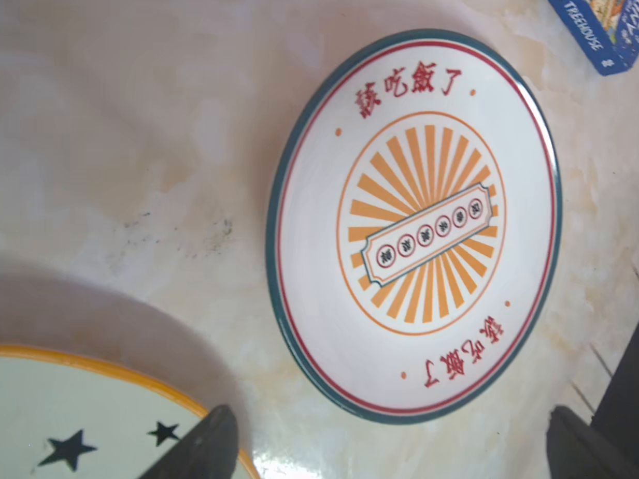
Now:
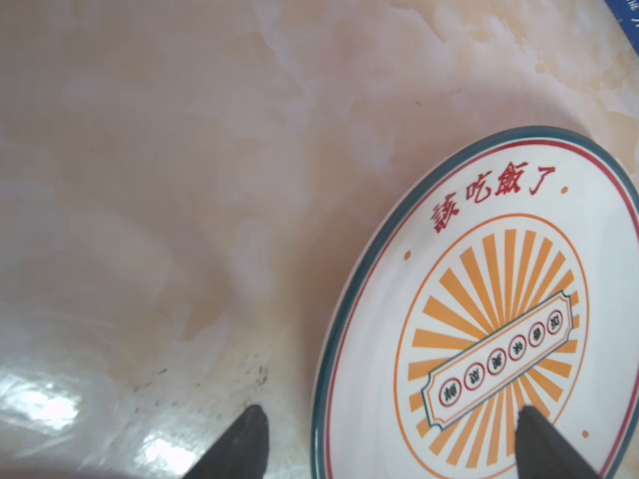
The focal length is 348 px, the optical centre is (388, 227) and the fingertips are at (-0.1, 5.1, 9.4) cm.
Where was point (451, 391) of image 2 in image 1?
[386, 255]
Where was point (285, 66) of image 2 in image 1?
out of view
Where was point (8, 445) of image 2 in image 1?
[27, 260]
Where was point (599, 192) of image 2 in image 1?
[503, 97]
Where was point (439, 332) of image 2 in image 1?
[373, 205]
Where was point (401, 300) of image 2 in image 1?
[337, 173]
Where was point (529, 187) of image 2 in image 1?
[441, 88]
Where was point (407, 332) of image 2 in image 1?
[345, 201]
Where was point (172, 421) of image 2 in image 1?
[158, 255]
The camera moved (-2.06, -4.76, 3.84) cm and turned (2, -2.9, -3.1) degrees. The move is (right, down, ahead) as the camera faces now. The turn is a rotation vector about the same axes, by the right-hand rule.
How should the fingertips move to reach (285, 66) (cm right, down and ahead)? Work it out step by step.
In image 1: out of view, so can't triangulate
Depth by eye ~ 11.6 cm
Right of the camera ~ -3.4 cm
Down from the camera ~ -5.0 cm
Offset = (right, down, depth) - fingertips = (-3.4, -5.0, 11.6) - (-0.1, 5.1, 9.4) = (-3.3, -10.1, 2.2) cm
Between the fingers? no
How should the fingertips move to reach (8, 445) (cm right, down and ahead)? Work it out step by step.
In image 1: (27, 260)
Lens distortion: small
With the camera's turn undone = (27, 260) rotated by (-2, 2.9, 3.1) degrees = (59, 252)
Shift in y = 252 - 445 = -193 px
Pixels from centre = 252 - 227 = 25 px
Depth = (focal length * move down - pixels from centre * move ahead) / shift = (348 * (-4.76) - 25 * 3.84) / (-193) = (-1656.48 - 96) / (-193) = -1752.48 / (-193) = 9.1 cm
Right of the camera ~ -10.0 cm
Down from the camera ~ 5.4 cm
Offset = (right, down, depth) - fingertips = (-10.0, 5.4, 9.1) - (-0.1, 5.1, 9.4) = (-9.9, 0.3, -0.3) cm
Between the fingers? no
